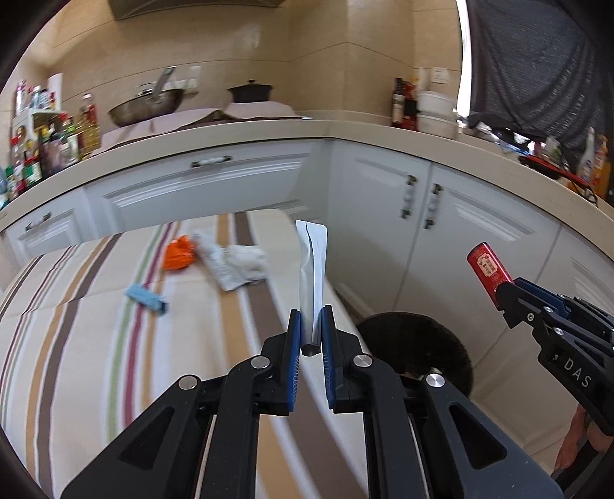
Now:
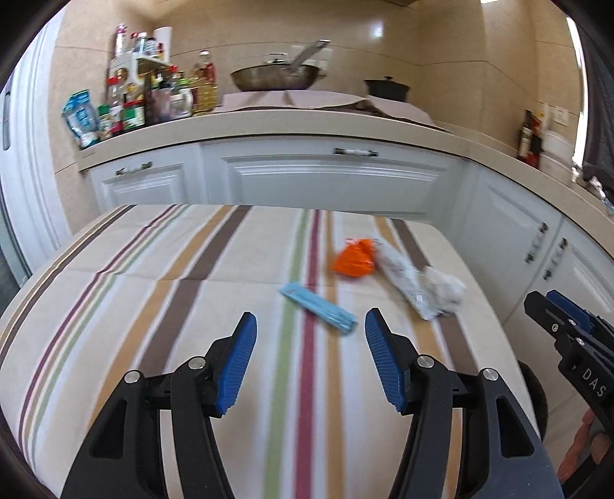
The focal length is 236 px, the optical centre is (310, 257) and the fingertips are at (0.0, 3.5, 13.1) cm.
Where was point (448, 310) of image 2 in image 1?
[256, 278]
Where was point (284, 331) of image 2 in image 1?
[124, 321]
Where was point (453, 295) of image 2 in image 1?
[243, 263]
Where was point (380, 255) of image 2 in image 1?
[198, 246]
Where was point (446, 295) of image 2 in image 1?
[240, 265]
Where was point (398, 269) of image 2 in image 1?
[209, 253]
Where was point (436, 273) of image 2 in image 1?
[236, 248]
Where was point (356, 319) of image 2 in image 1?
[166, 301]
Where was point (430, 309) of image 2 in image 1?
[234, 281]
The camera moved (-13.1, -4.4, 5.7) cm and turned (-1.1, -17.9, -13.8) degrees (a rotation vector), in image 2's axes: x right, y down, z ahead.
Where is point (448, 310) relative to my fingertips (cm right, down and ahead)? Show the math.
Same point in image 1: (256, 278)
Lens distortion: too large to triangulate
Depth by eye ≈ 21.9 cm
Right of the camera ≈ 15.0 cm
Down from the camera ≈ 5.7 cm
Offset = (right, down, depth) - fingertips = (15.0, 5.7, 21.9) - (0.0, 3.5, 13.1) = (15.0, 2.2, 8.8) cm
Would closing now pinch that exact spot? no
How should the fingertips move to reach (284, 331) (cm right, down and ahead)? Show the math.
Same point in image 1: (124, 321)
Lens distortion: too large to triangulate
Depth by eye ≈ 20.5 cm
Right of the camera ≈ -2.3 cm
Down from the camera ≈ 6.6 cm
Offset = (right, down, depth) - fingertips = (-2.3, 6.6, 20.5) - (0.0, 3.5, 13.1) = (-2.3, 3.1, 7.4) cm
Would closing now pinch that exact spot? no
